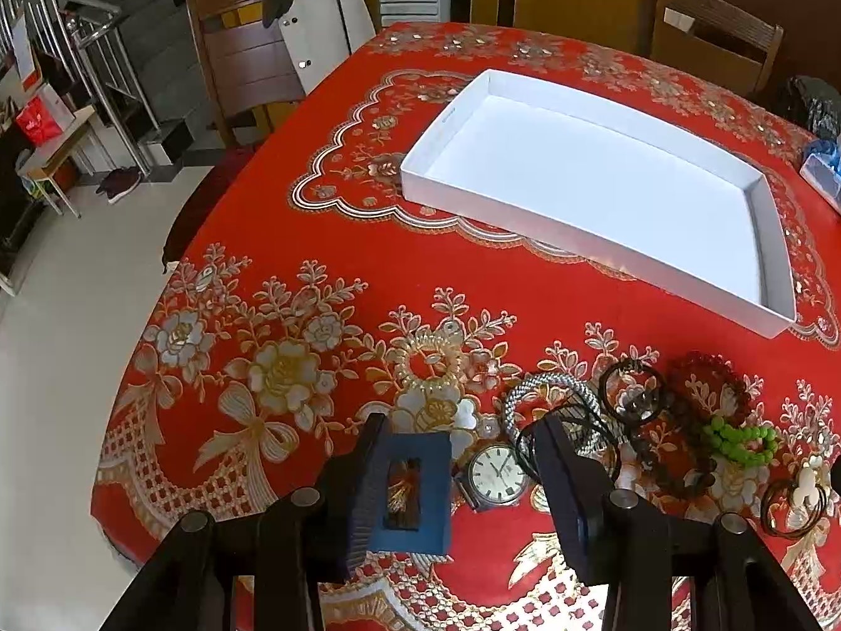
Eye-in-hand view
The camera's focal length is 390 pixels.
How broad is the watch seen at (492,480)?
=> 3.4 cm
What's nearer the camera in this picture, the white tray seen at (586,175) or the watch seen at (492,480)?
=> The watch
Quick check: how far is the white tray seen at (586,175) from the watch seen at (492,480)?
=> 27.0 cm
